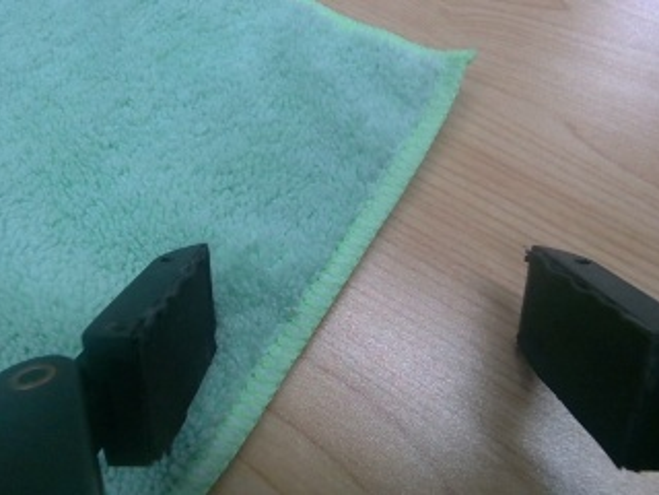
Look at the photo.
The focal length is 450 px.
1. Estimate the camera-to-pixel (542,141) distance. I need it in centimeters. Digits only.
12.9
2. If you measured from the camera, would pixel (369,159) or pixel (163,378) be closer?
pixel (163,378)
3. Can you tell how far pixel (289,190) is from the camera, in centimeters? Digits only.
10.5
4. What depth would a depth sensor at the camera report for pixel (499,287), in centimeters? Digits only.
11.0
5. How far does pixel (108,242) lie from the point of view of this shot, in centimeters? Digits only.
9.9
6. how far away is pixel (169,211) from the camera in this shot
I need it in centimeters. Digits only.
10.3
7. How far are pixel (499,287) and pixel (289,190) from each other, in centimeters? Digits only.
5.6
